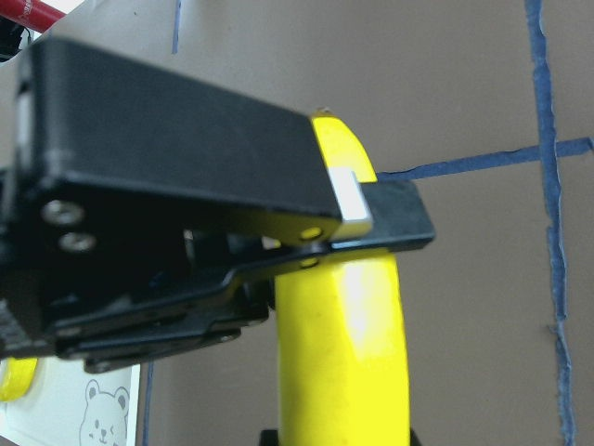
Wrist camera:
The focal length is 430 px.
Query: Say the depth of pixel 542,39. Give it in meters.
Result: Its depth is about 0.281 meters.
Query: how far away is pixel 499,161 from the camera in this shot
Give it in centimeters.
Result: It's 28.6 centimeters away.
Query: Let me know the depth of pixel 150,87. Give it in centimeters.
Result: Close to 7.3 centimeters.
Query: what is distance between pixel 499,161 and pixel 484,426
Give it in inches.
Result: Around 6.7 inches, point to point.
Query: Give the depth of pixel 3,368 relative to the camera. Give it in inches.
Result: Estimated at 24.8 inches.
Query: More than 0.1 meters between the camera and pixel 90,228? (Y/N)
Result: N
